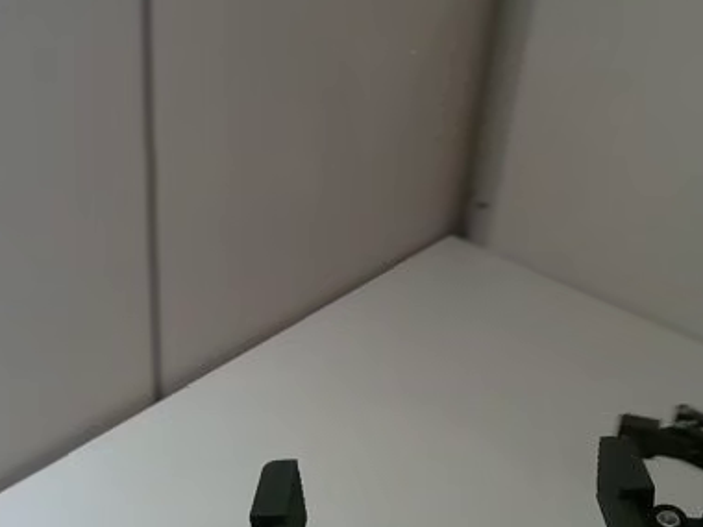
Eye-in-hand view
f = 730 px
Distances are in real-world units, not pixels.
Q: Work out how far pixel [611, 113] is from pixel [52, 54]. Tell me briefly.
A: Between pixel [611, 113] and pixel [52, 54], the distance is 523mm.
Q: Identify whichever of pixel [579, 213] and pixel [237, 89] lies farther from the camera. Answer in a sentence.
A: In this photo, of pixel [579, 213] and pixel [237, 89], the more distant one is pixel [579, 213].
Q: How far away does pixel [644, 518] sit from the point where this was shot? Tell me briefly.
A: The camera sees pixel [644, 518] at a depth of 154mm.
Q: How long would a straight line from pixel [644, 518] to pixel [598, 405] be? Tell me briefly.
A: As the crow flies, pixel [644, 518] to pixel [598, 405] is 484mm.
